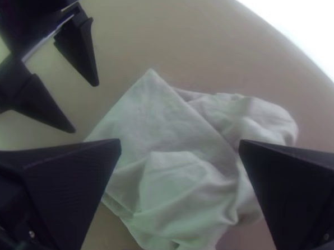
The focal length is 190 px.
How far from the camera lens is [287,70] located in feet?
0.93

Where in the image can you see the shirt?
(187, 173)

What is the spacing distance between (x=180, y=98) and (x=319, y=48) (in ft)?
1.19

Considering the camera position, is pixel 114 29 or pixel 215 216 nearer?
pixel 215 216

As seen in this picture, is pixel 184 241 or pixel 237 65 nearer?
pixel 184 241

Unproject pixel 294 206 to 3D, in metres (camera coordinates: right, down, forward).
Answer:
(0.046, 0.033, 0.056)

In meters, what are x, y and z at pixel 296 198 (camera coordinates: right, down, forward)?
(0.046, 0.029, 0.055)

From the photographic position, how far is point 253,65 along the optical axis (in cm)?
28.9

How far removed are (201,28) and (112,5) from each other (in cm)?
20.7

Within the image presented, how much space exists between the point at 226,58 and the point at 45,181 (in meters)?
0.31

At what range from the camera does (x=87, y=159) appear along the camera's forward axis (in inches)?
3.01

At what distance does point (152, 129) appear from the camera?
22.3 centimetres

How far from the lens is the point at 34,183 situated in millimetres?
46

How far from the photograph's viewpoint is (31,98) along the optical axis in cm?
12.8

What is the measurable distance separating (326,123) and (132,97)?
1.050ft

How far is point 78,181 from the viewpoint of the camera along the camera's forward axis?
0.07 meters

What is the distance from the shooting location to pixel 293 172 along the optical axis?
5.8cm
